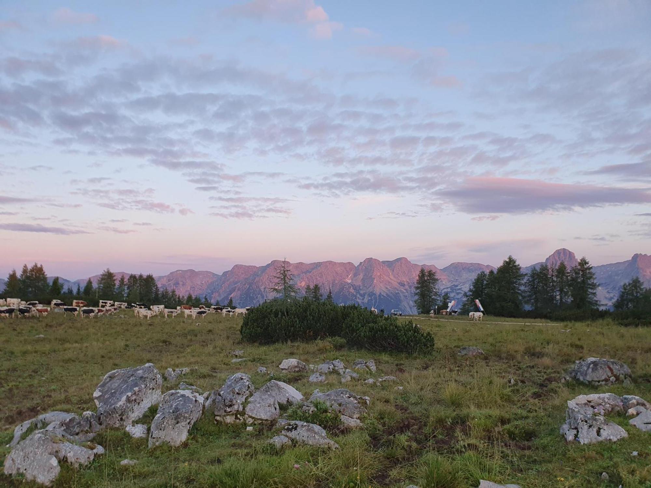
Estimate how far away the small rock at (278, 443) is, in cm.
701.6
